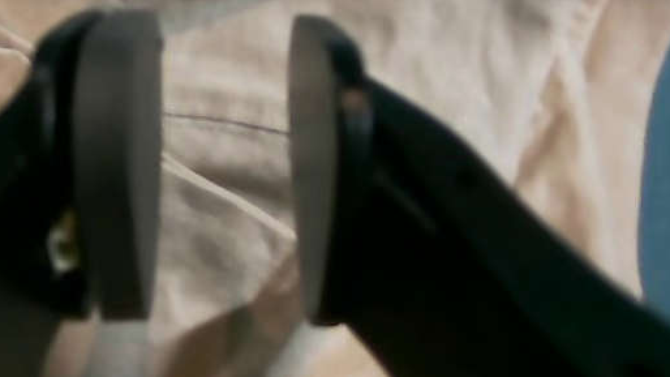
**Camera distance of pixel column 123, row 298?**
roughly 9.2 cm

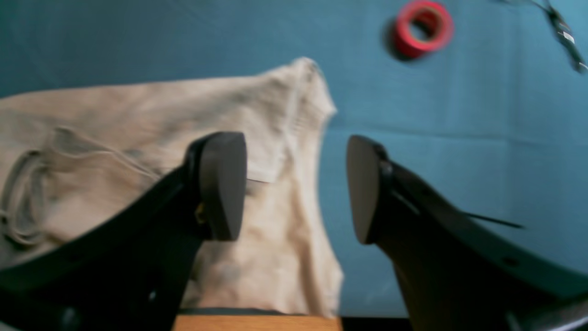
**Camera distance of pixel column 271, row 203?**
roughly 20.8 cm

